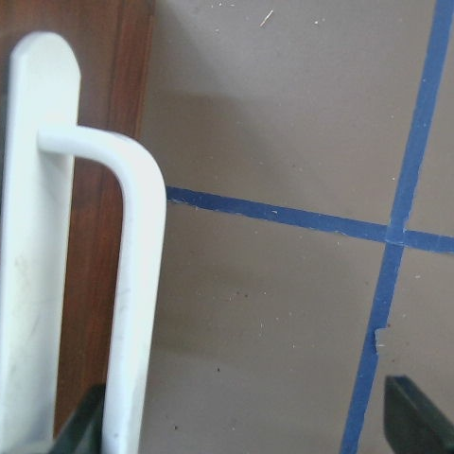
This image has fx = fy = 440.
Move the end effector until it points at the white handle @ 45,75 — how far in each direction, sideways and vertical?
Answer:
left: 5.7 cm, then up: 10.3 cm
